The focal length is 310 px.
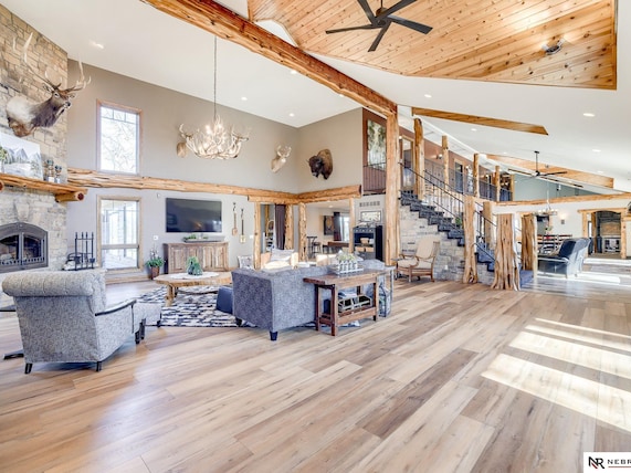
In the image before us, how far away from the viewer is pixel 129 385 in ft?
8.32

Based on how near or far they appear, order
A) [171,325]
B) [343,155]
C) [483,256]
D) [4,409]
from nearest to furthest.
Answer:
1. [4,409]
2. [171,325]
3. [483,256]
4. [343,155]

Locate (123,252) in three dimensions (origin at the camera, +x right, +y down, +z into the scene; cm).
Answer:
(-492, 41, 791)

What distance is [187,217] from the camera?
9006 mm

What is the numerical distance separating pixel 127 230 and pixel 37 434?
702cm

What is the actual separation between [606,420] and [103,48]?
30.8 ft

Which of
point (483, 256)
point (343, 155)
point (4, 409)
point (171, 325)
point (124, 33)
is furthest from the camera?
point (343, 155)

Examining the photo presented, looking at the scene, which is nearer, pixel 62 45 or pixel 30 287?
pixel 30 287

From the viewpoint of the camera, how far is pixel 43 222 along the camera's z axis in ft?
19.4

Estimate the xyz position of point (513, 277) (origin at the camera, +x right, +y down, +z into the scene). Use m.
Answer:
(4.10, 0.86, 6.58)

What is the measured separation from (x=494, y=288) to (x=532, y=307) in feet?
5.25

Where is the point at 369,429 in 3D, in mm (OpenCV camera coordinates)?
(340, 1213, 1976)

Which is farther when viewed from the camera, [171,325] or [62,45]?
[62,45]

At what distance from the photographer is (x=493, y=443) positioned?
1853 mm

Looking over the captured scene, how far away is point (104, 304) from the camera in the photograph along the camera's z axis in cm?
284

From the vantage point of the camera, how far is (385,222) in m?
9.23

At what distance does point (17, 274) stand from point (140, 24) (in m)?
5.43

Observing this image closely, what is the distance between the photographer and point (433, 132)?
11.4m

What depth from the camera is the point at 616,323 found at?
170 inches

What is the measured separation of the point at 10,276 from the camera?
2.49 metres

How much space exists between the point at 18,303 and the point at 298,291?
8.57 feet

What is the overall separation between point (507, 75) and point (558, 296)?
4.11 meters
